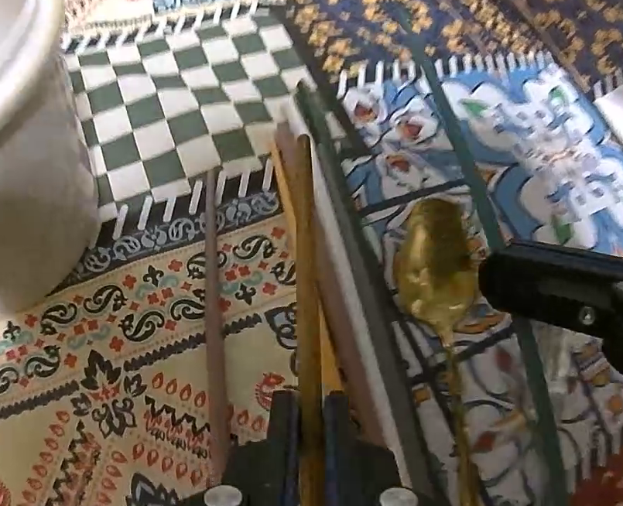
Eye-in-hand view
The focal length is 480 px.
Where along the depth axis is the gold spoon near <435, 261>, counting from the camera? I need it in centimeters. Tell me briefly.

Looks like 16.7 cm.

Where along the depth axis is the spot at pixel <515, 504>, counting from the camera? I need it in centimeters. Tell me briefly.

Looks like 14.9 cm.

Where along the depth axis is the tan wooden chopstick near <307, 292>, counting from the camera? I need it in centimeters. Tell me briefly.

Looks like 14.4 cm.

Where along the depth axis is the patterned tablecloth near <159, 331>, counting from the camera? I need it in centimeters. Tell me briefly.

Looks like 15.3 cm.

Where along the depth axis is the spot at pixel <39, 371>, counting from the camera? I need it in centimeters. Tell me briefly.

Looks like 14.0 cm.

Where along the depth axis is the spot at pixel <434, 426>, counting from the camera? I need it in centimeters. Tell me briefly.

Looks like 15.7 cm.

